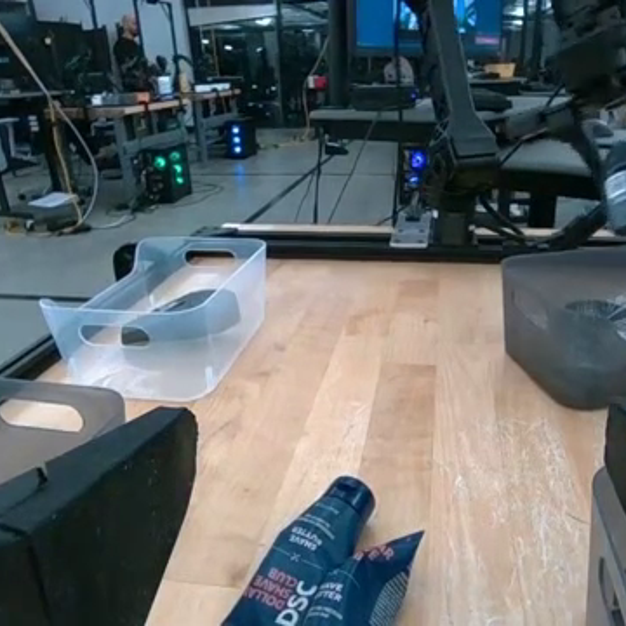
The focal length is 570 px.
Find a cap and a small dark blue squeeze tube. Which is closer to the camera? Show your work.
Cap: at (348, 489), depth ≈ 31.3 cm
Small dark blue squeeze tube: at (317, 541), depth ≈ 28.3 cm
Comparison: 28.3 < 31.3
Closer to the camera: small dark blue squeeze tube
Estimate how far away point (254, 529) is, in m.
0.327
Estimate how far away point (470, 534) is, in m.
0.316
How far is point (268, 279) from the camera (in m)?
0.719
